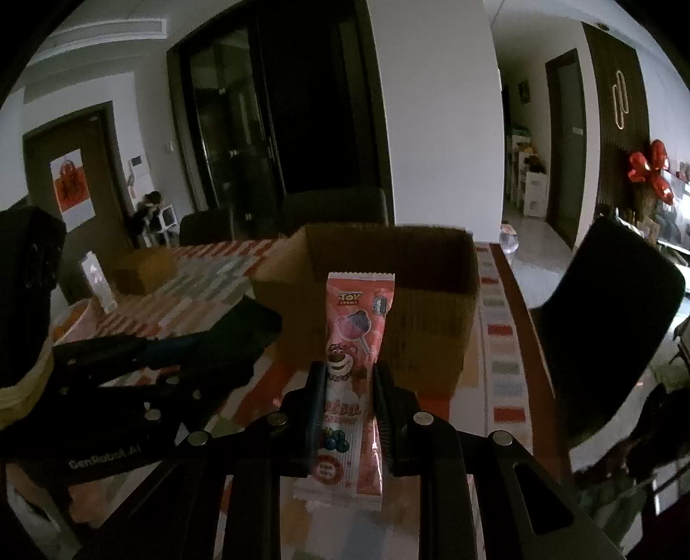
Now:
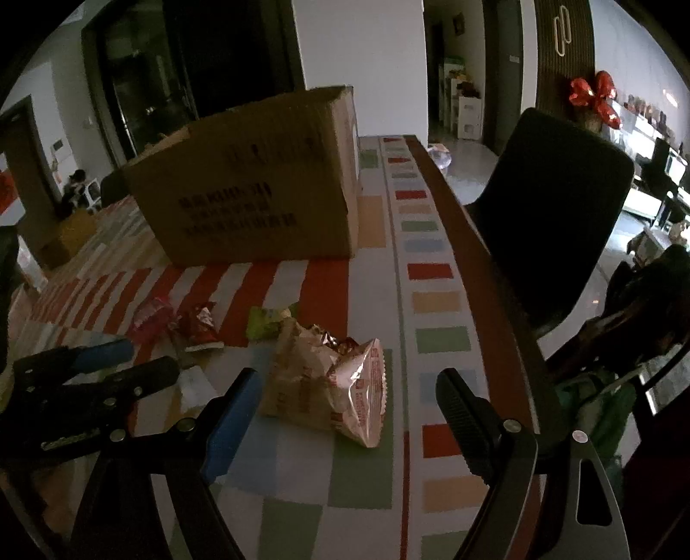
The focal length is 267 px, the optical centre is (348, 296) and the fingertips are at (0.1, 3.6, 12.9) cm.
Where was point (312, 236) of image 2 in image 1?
[427, 379]
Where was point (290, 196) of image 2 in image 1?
[421, 353]
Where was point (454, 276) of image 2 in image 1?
[526, 420]
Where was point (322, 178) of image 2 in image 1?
[452, 348]
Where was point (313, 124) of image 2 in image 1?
[459, 314]
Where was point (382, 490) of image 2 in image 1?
out of view
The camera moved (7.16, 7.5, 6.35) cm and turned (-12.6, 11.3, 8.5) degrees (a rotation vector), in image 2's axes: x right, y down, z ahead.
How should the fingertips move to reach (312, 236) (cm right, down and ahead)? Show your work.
Match in image 1: (427, 379)
Lens distortion: too large to triangulate
Depth by eye ≈ 23.9 cm
Right of the camera ≈ -3.3 cm
Down from the camera ≈ -5.6 cm
Offset = (right, down, depth) - fingertips = (-3.3, -5.6, 23.9) - (0.1, 3.6, 12.9) = (-3.4, -9.2, 11.0) cm
Would the fingertips close on that exact spot? no
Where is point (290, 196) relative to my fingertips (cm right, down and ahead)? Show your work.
Match in image 1: (421, 353)
Lens distortion: too large to triangulate
Depth by eye ≈ 20.5 cm
Right of the camera ≈ -4.8 cm
Down from the camera ≈ -8.3 cm
Offset = (right, down, depth) - fingertips = (-4.8, -8.3, 20.5) - (0.1, 3.6, 12.9) = (-4.9, -11.9, 7.6) cm
Would the fingertips close on that exact spot? no
